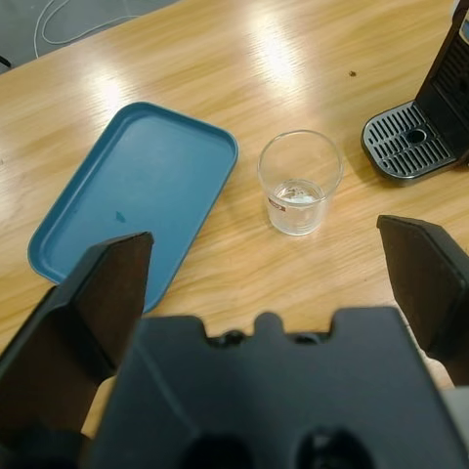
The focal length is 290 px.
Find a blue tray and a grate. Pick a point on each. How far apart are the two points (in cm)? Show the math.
Blue tray: at (154, 173), depth ≈ 34.6 cm
Grate: at (402, 142), depth ≈ 30.5 cm
Gap across the image ≈ 27.7 cm
Depth gap = 34.6 - 30.5 = 4.1 cm
Total distance = √(gap across the image² + depth gap²) = √(27.7² + 4.1²) = 28.0 cm
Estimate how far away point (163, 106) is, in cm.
35.8
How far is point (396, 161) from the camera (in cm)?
30.2
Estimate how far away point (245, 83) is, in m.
0.375
